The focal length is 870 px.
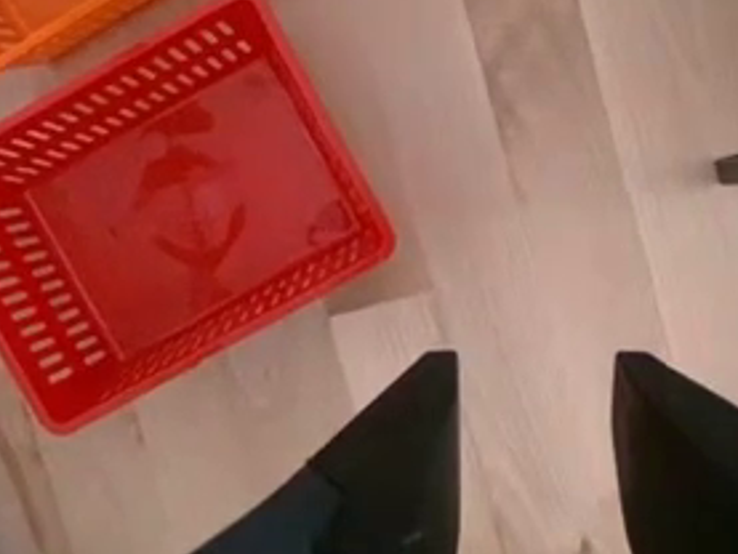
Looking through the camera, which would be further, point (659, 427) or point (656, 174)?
point (656, 174)

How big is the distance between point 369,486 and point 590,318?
321mm

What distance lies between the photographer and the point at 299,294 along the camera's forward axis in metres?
0.328

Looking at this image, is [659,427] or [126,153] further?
[126,153]

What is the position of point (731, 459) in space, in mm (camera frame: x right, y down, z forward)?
(31, 15, 71)

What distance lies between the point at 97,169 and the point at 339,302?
0.118 meters

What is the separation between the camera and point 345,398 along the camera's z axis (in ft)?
1.279

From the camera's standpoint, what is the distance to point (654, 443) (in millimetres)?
83

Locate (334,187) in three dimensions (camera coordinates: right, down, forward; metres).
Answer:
(-0.014, -0.038, 0.375)

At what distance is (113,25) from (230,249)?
106mm

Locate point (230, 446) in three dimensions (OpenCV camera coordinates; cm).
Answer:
(-6.0, 7.5, 39.7)

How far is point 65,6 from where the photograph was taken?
0.374 metres

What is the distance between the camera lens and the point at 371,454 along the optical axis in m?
0.075

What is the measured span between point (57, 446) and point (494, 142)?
235 millimetres

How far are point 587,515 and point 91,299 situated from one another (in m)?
0.238

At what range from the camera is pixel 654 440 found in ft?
0.271

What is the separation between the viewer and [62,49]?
0.363 m

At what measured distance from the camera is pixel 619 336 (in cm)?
37.6

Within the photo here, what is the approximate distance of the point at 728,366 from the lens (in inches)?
14.72

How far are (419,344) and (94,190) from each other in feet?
0.507
